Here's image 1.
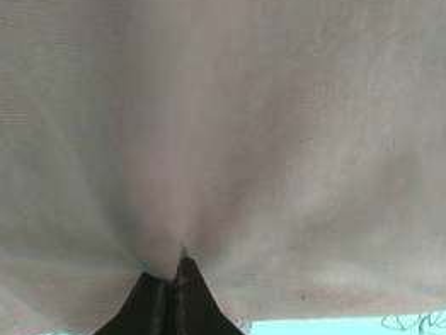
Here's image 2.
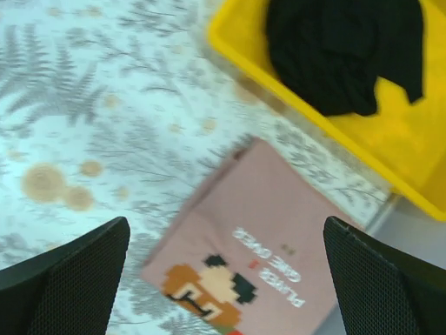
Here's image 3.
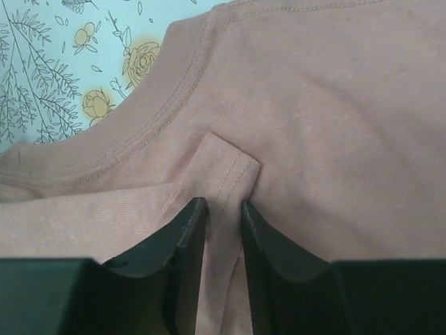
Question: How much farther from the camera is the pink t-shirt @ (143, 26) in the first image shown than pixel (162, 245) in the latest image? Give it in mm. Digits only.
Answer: 33

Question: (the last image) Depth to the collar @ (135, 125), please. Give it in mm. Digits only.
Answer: 168

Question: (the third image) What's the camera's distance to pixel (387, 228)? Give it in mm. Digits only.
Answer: 132

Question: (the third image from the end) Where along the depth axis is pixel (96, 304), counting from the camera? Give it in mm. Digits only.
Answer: 161

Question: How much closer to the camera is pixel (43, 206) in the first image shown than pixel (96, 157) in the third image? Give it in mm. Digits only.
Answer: 30

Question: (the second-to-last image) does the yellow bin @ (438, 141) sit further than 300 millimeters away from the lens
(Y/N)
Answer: Y

